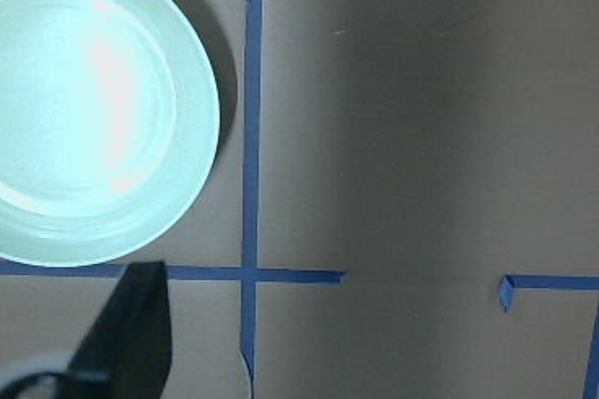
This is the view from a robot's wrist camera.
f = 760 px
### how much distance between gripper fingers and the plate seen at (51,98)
35.1 centimeters.

